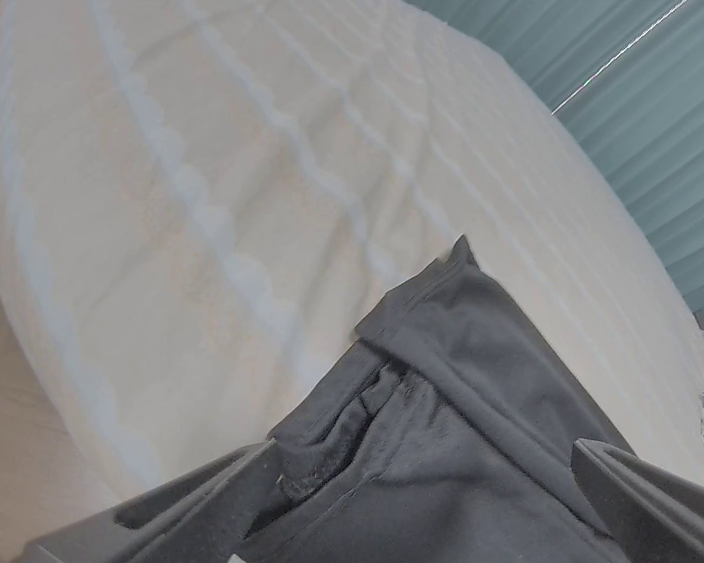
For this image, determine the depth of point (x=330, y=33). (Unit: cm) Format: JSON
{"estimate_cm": 30.7}
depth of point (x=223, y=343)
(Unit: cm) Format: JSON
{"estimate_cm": 12.2}
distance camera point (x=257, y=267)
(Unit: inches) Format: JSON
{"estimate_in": 5.7}
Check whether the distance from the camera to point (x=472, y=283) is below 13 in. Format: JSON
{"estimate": true}
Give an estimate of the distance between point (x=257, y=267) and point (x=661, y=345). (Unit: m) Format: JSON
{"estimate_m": 0.657}
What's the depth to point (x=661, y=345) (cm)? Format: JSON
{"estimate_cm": 40.2}
